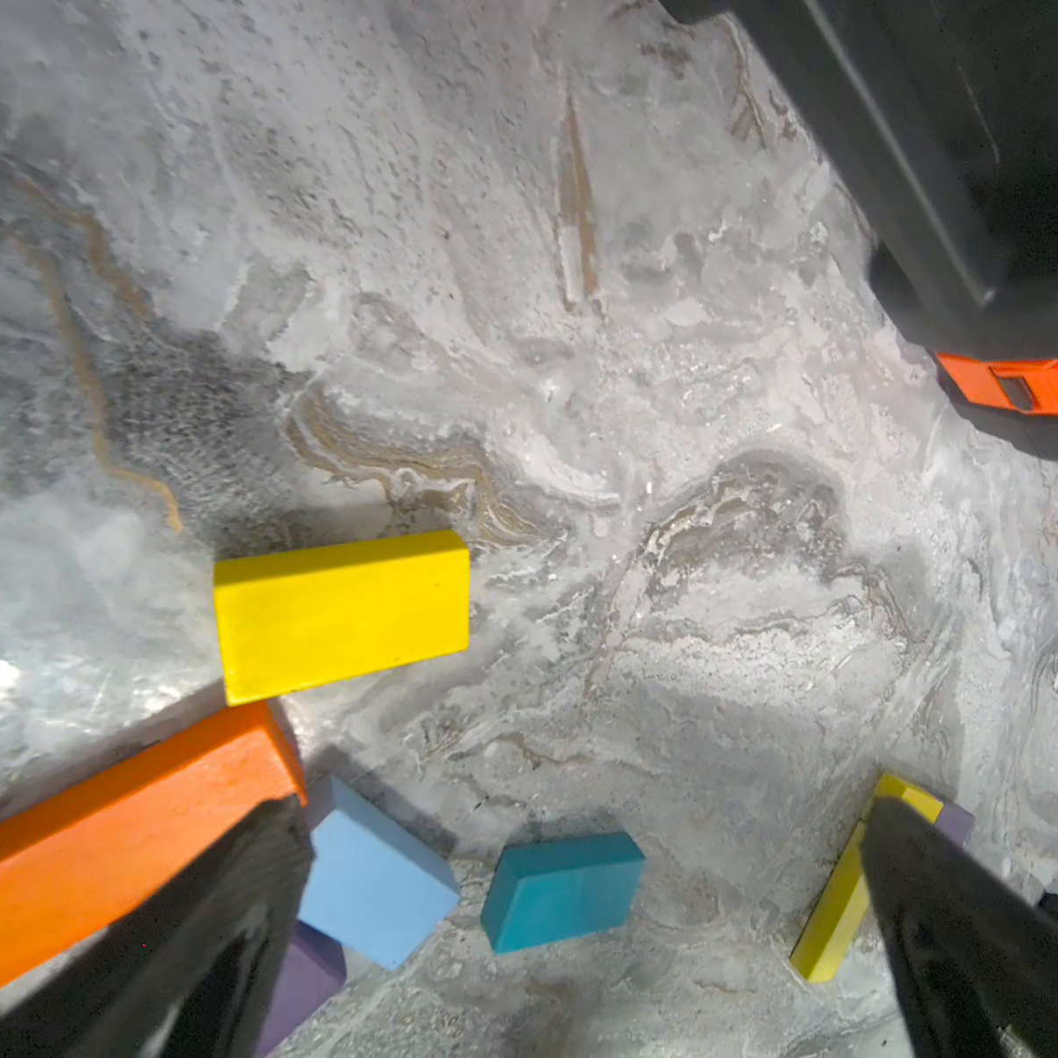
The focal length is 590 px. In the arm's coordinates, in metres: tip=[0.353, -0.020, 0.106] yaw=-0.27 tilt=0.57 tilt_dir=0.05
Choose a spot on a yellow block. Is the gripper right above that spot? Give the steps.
Yellow block: at (343, 614)
Going straight down, the gripper lands at: (433, 623)
Error right in the image ~ -0.022 m
Error up in the image ~ 0.008 m
Image right, in the arm's axes = (cos(yaw), sin(yaw)) = (cos(-0.27), sin(-0.27)) = (0.964, -0.267)
Image up, in the arm's axes = (-sin(yaw), cos(yaw)) = (0.267, 0.964)
Move = error right * image right + error up * image up = -0.022 * (0.964, -0.267) + 0.008 * (0.267, 0.964) = (-0.019, 0.014) m
Target = tip + move = (0.353, -0.020) + (-0.019, 0.014) = (0.334, -0.006) m
Distance to move = sqrt((-0.019)**2 + 0.014**2) = 0.024 m
Lined up (within 0.02 m)? 0.024 >= 0.02, so no
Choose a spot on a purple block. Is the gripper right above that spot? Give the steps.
Purple block: at (301, 979)
Going straight down, the gripper lands at: (433, 623)
Error right in the image ~ -0.045 m
Error up in the image ~ -0.095 m
Image right, in the arm's axes = (cos(yaw), sin(yaw)) = (cos(-0.27), sin(-0.27)) = (0.964, -0.267)
Image up, in the arm's axes = (-sin(yaw), cos(yaw)) = (0.267, 0.964)
Move = error right * image right + error up * image up = -0.045 * (0.964, -0.267) + (-0.095) * (0.267, 0.964) = (-0.069, -0.080) m
Target = tip + move = (0.353, -0.020) + (-0.069, -0.080) = (0.284, -0.100) m
Distance to move = sqrt((-0.069)**2 + (-0.080)**2) = 0.106 m
Lined up (within 0.02 m)? 0.106 >= 0.02, so no
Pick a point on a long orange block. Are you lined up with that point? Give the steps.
Long orange block: at (26, 880)
Going straight down, the gripper lands at: (433, 623)
Error right in the image ~ -0.092 m
Error up in the image ~ -0.035 m
Image right, in the arm's axes = (cos(yaw), sin(yaw)) = (cos(-0.27), sin(-0.27)) = (0.964, -0.267)
Image up, in the arm's axes = (-sin(yaw), cos(yaw)) = (0.267, 0.964)
Move = error right * image right + error up * image up = -0.092 * (0.964, -0.267) + (-0.035) * (0.267, 0.964) = (-0.098, -0.009) m
Target = tip + move = (0.353, -0.020) + (-0.098, -0.009) = (0.255, -0.029) m
Distance to move = sqrt((-0.098)**2 + (-0.009)**2) = 0.098 m
Lined up (within 0.02 m)? 0.098 >= 0.02, so no
